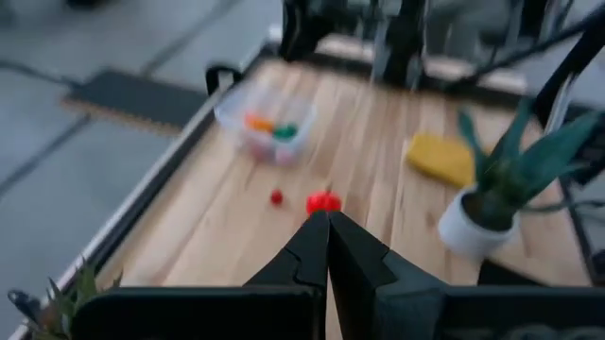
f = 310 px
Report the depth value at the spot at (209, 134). Roughly 0.646 metres from the viewpoint.
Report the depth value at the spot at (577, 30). Roughly 0.613 metres from the viewpoint.
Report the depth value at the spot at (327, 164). Roughly 0.613 metres from the viewpoint.
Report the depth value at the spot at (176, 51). Roughly 2.499 metres from the viewpoint.
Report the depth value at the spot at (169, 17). Roughly 2.875 metres from the viewpoint.
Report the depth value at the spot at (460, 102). Roughly 0.783 metres from the viewpoint.
